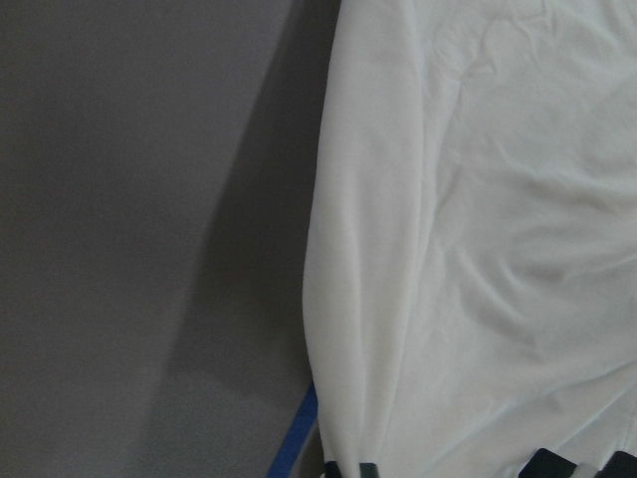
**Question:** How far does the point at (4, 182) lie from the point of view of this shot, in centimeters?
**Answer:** ~15.2 centimeters

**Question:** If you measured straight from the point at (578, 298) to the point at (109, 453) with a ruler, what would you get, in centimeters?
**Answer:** ~24.6 centimeters

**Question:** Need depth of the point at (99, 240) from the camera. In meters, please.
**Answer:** ~0.164 meters

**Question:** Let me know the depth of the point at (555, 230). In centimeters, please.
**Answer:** ~25.2 centimeters

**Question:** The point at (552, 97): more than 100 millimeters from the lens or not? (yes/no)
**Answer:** Yes

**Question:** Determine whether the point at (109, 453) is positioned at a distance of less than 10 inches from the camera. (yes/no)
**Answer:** Yes

